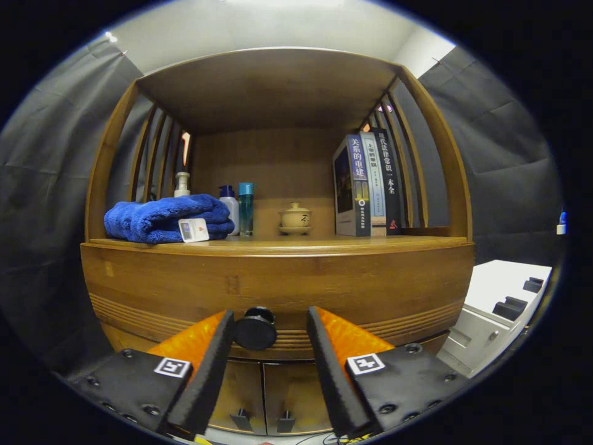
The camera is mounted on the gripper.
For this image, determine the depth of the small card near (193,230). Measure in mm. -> 243 mm
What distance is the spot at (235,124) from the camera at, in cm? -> 51.7 cm
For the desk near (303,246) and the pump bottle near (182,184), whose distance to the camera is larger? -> the pump bottle
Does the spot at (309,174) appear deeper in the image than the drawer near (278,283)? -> yes
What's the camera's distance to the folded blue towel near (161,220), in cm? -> 19.6 cm
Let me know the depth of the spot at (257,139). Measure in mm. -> 559 mm
